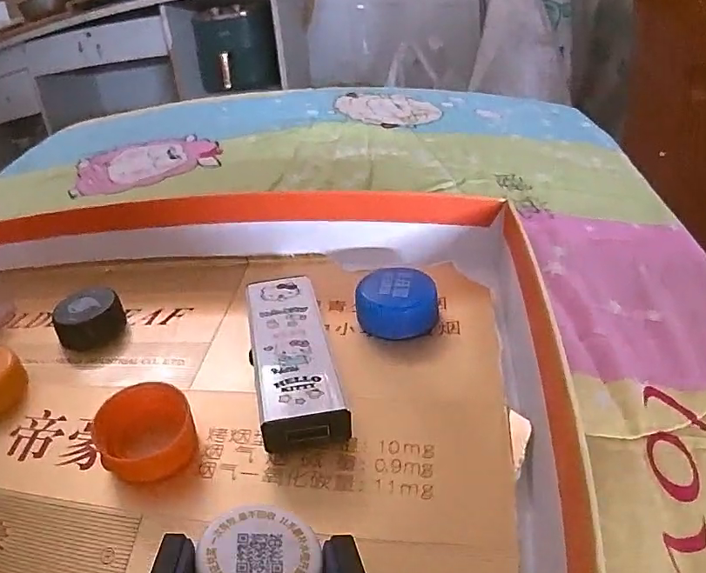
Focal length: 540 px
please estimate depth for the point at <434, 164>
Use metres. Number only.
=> 0.333
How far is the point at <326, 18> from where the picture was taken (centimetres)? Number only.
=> 174.2
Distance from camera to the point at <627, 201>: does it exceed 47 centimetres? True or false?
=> False.
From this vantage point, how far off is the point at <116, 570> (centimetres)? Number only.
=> 11.5
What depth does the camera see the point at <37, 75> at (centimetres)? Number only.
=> 146.4
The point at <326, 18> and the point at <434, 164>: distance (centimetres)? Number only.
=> 166.5
